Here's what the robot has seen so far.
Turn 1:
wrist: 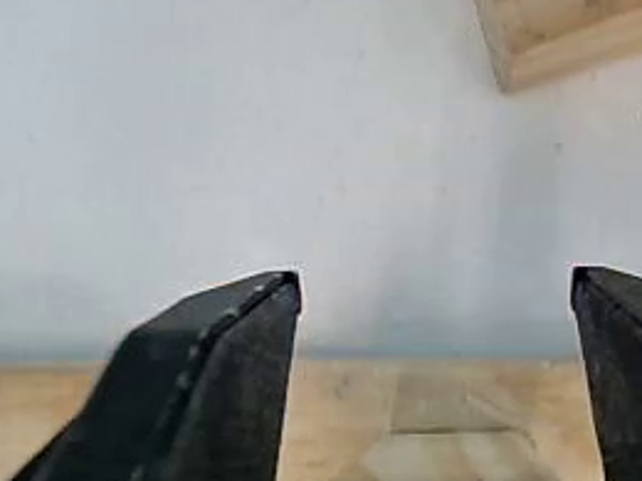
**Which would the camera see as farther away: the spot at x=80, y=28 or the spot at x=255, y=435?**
the spot at x=80, y=28

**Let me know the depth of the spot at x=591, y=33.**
12.8 cm

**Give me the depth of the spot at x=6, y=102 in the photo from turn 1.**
14.8 cm

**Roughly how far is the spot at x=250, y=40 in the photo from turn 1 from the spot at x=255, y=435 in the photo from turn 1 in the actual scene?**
8.1 cm

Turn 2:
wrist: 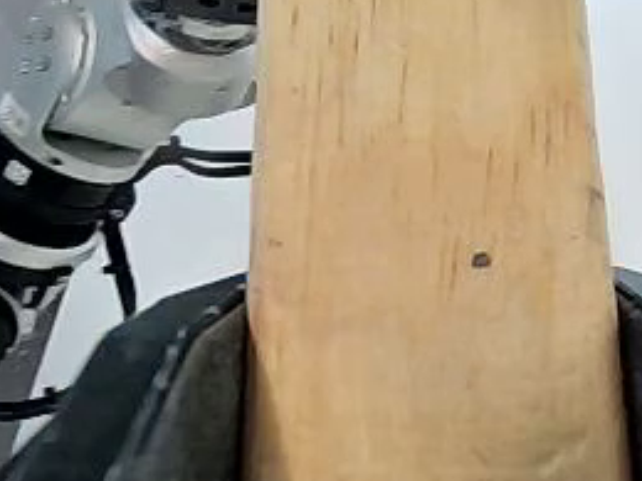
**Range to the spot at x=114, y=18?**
30.2 cm

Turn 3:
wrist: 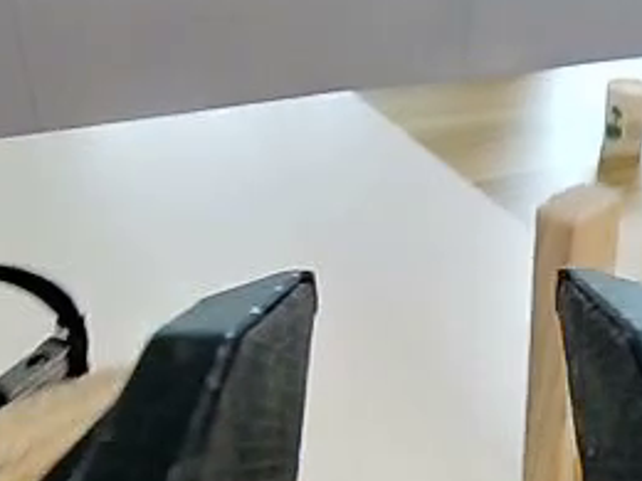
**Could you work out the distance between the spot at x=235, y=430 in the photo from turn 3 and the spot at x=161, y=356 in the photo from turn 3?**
1.0 cm

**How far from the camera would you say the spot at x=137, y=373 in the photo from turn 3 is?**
7.2 cm

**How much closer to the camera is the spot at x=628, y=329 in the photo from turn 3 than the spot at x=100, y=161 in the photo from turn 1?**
7.4 cm

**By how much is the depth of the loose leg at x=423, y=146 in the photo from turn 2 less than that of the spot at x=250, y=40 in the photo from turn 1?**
5.0 cm

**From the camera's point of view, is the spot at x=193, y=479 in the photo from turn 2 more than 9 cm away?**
no

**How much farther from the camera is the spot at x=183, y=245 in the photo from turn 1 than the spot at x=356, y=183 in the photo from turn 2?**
5.2 cm

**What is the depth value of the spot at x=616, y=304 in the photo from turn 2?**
8.2 cm

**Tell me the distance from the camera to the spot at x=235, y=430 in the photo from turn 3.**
7.0 cm

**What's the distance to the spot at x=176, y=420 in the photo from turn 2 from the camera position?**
6.9 cm

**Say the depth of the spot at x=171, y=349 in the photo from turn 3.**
7.4 cm

